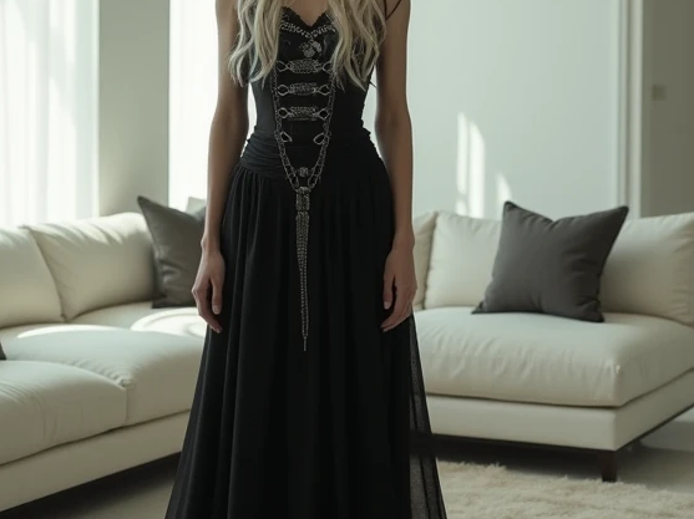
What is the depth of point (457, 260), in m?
5.801
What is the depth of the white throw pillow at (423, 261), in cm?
595.7
